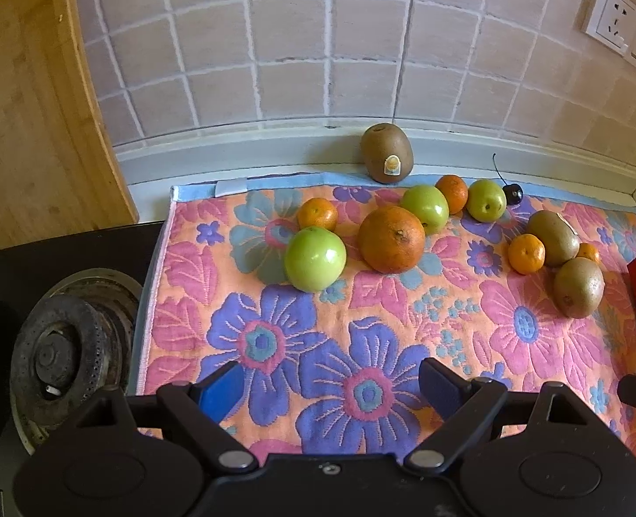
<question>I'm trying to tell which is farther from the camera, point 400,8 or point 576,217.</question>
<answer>point 576,217</answer>
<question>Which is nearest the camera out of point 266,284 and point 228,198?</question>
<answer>point 266,284</answer>
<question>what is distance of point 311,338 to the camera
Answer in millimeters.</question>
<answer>258 mm</answer>
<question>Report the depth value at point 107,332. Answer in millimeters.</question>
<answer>238 mm</answer>
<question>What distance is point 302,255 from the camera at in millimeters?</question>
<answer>257 mm</answer>
